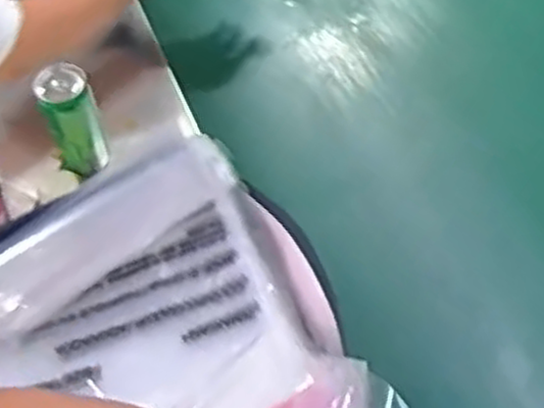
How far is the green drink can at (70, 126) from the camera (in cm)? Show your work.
Opposite edges: (51, 64), (92, 175)
Actual size: about 13.5 cm
Size in pixels = sqrt((92 - 51)^2 + (175 - 64)^2) = 118 px
Focal length: about 770 px
Distance = focal length * actual size / size in pixels = 770 * 13.5 / 118 = 88.1 cm
